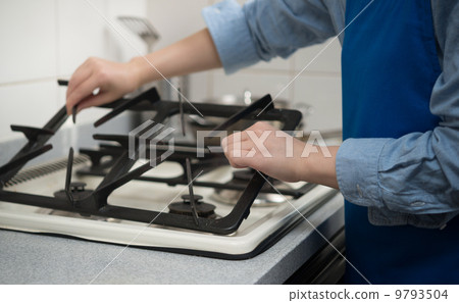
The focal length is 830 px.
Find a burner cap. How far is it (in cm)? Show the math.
Position in the image: (188, 209)
Edge pixels: (169, 205), (214, 209)
Size in pixels = sqrt((214 - 169)^2 + (209 - 205)^2) = 45 px
Real size: about 6.8 cm
Depth = focal length * real size / size in pixels = 830 * 6.8 / 45 = 125.4 cm
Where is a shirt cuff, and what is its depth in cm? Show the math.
Position in the image: (360, 170)
Edge pixels: (359, 139), (362, 205)
Size in pixels = sqrt((362 - 359)^2 + (205 - 139)^2) = 66 px
Real size: about 9.3 cm
Depth = focal length * real size / size in pixels = 830 * 9.3 / 66 = 117.0 cm
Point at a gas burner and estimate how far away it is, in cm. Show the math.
Position in the image: (261, 196)
Edge pixels: (215, 190), (291, 189)
Size in pixels = sqrt((291 - 215)^2 + (190 - 189)^2) = 76 px
Real size: about 13.0 cm
Depth = focal length * real size / size in pixels = 830 * 13.0 / 76 = 142.0 cm
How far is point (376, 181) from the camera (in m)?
1.159
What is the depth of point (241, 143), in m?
1.240
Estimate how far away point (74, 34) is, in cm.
176.8
